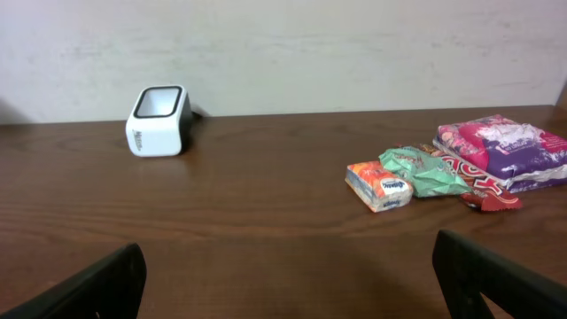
Laterally, the green packet at (423, 169) lies away from the gripper tips by 0.17m right.
